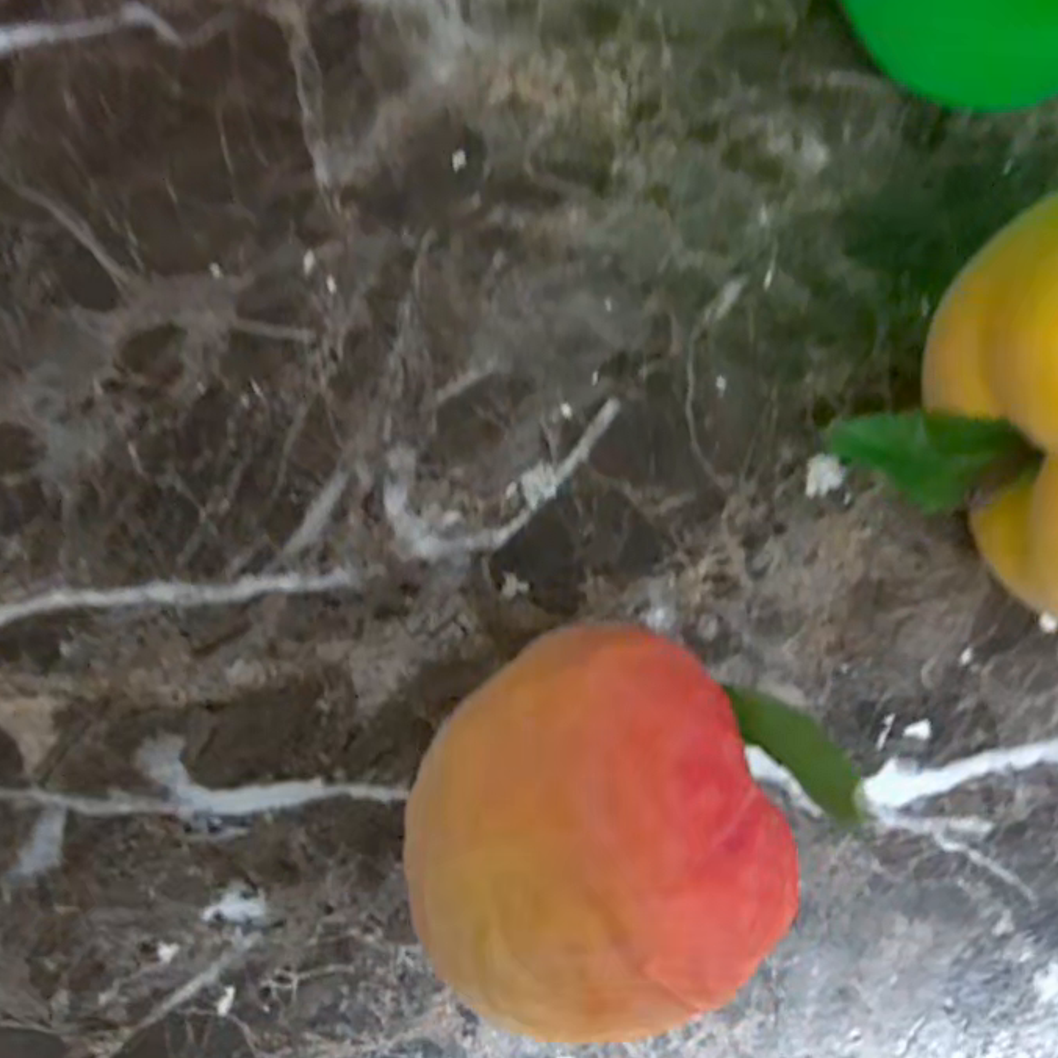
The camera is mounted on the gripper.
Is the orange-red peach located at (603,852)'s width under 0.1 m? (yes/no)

yes

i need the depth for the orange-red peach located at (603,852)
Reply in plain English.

The orange-red peach located at (603,852) sits 6.6 in from the camera.

